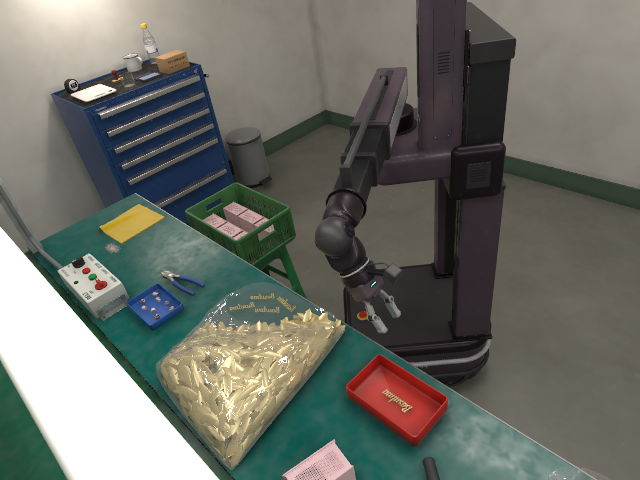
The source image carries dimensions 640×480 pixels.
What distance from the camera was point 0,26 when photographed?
234.4 centimetres

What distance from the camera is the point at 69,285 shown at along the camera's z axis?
1.467 meters

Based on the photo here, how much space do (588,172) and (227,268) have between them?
226.9 cm

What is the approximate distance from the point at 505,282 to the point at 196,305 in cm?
158.4

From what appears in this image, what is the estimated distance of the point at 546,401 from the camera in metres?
1.821

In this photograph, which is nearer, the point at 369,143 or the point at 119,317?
the point at 369,143

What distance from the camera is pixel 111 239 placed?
1.749 metres

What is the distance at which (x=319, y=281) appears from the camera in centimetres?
254.2

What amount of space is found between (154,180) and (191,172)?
23.5 centimetres

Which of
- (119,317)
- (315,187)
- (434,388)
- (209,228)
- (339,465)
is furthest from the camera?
(315,187)

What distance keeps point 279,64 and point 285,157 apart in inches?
27.17

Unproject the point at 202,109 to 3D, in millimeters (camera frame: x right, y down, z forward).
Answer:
(-669, -742, 2730)

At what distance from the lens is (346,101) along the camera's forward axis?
3875 millimetres

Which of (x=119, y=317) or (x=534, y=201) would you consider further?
(x=534, y=201)

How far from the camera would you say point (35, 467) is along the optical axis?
1054mm

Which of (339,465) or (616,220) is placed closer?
(339,465)

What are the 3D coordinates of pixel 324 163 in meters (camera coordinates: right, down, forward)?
(0.034, -0.572, 3.589)

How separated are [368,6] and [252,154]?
1274 millimetres

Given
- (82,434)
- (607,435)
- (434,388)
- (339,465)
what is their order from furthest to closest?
(607,435) → (434,388) → (339,465) → (82,434)

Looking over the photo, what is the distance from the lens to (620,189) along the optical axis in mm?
2669

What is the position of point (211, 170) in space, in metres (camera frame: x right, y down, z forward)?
(-0.663, -0.425, 2.935)

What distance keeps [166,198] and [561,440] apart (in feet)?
7.393

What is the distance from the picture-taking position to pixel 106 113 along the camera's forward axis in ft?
7.694
